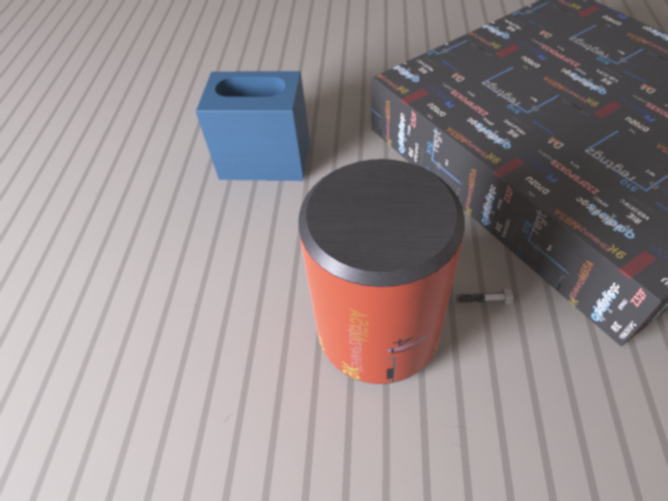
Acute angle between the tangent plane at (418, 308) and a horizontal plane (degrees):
90
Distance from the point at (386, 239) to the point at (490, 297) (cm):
12.7
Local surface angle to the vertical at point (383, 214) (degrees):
90
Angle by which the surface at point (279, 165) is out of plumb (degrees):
0
